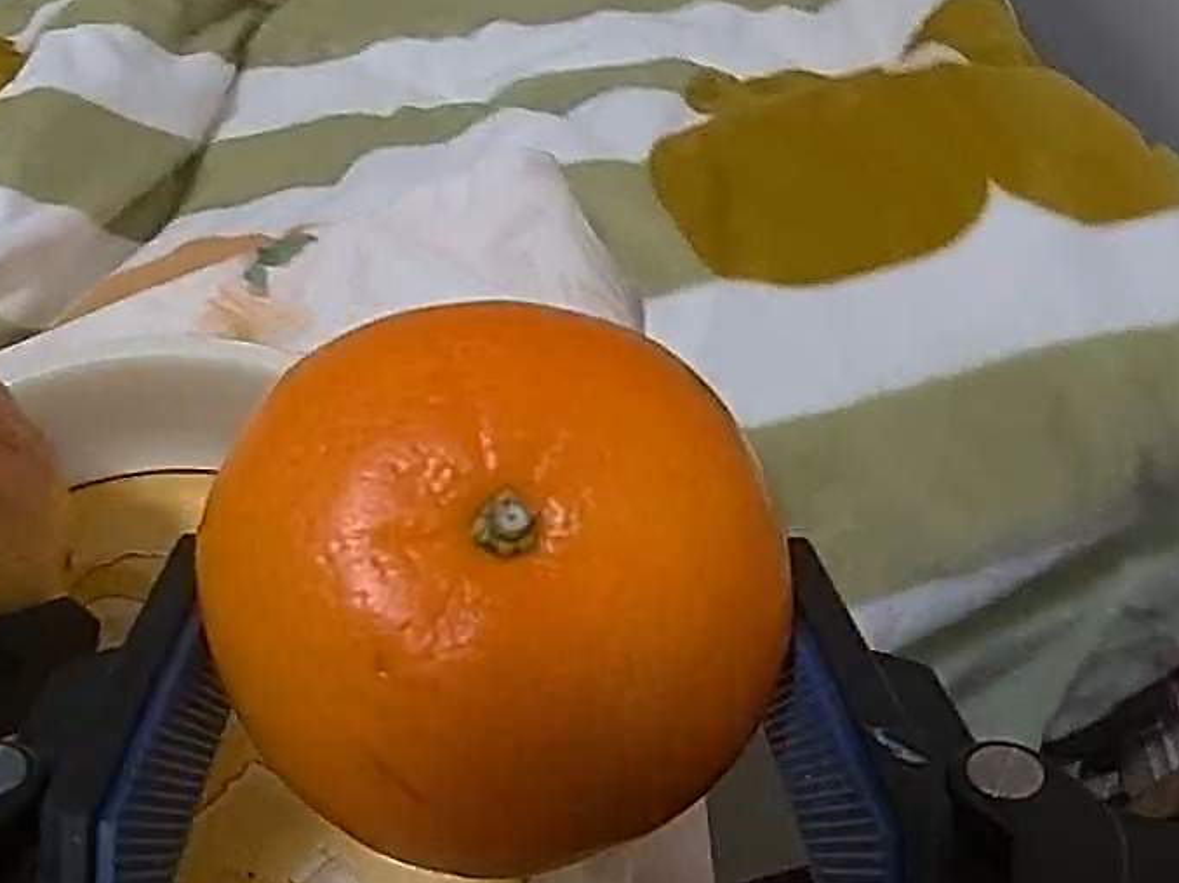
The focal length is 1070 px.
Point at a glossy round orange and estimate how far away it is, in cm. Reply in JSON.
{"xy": [489, 546], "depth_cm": 8.6}
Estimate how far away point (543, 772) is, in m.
0.083
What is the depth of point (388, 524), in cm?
8.8
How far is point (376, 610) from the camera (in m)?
0.085
